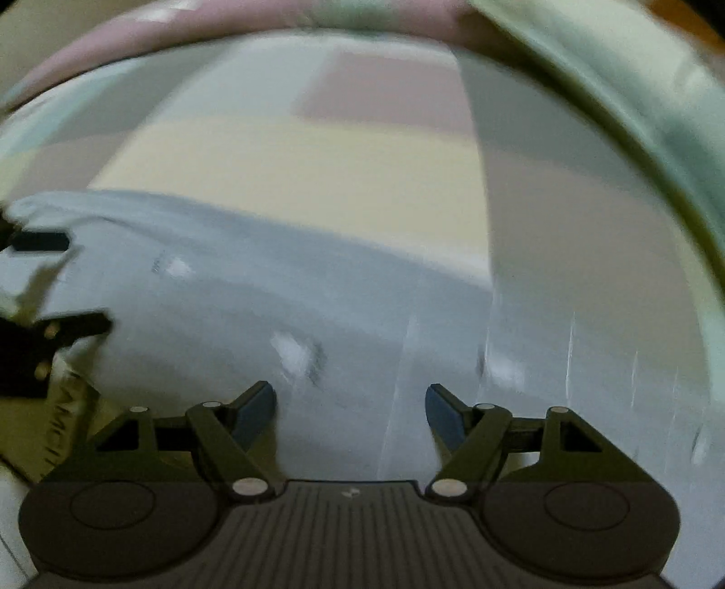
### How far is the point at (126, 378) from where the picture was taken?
About 13.8 cm

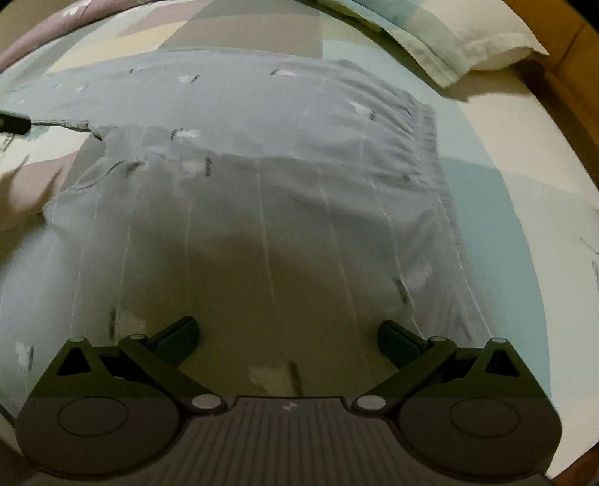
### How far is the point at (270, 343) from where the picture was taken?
About 13.4 cm

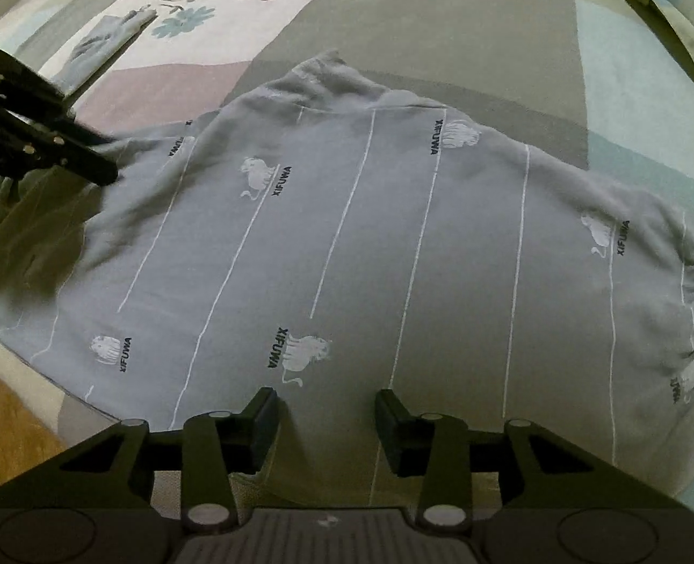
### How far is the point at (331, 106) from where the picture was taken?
About 22.2 cm

